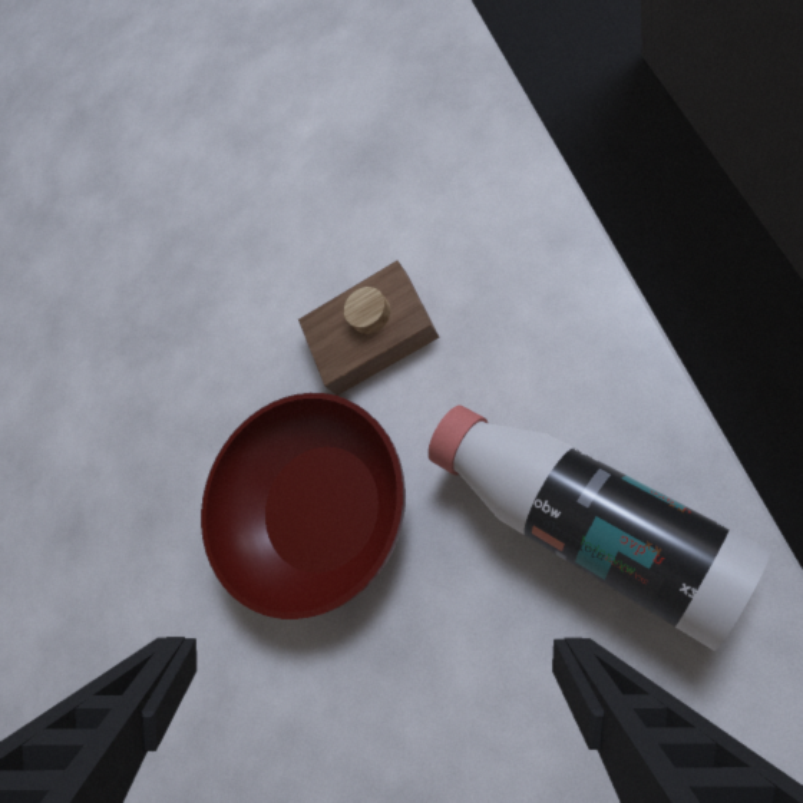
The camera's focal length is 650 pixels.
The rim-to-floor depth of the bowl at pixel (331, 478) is 2.5 centimeters.
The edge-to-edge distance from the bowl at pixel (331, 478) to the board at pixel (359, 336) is 1.1 centimeters.
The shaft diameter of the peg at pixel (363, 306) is 2.3 centimeters.
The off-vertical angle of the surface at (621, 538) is 80 deg.
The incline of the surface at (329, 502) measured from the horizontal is 0 deg.
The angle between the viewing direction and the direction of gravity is 27 deg.
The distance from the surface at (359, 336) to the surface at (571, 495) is 14.4 centimeters.
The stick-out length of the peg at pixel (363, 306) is 0.9 centimeters.
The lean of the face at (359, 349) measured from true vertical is 90 deg.
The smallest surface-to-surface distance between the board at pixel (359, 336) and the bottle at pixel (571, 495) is 5.0 centimeters.
